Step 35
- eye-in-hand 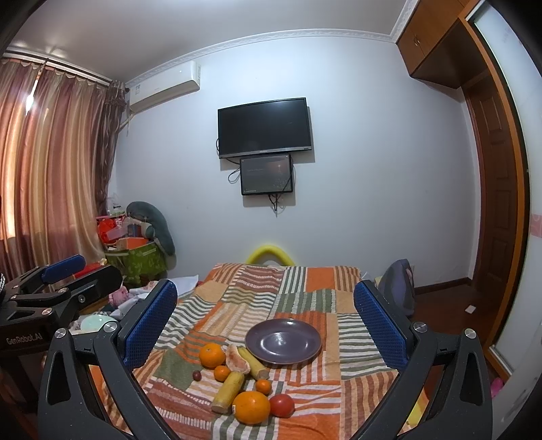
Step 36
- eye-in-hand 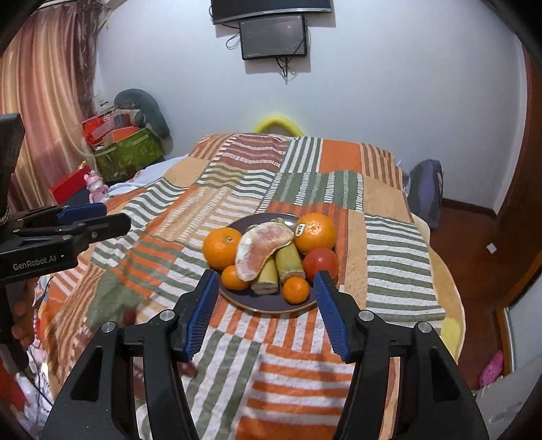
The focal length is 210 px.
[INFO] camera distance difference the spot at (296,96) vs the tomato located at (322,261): 2.8 feet
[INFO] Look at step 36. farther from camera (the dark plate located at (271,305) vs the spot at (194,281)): the spot at (194,281)
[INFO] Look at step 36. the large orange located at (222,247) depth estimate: 0.9 feet
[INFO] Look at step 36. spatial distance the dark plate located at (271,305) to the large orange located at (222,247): 0.3 feet
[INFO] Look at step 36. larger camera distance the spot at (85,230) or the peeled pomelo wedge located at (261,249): the peeled pomelo wedge located at (261,249)
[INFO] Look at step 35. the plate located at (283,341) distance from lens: 1.6 feet
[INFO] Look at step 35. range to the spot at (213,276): 3.0 feet
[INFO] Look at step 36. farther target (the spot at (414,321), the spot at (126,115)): the spot at (126,115)
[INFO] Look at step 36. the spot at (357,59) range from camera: 2.8 feet
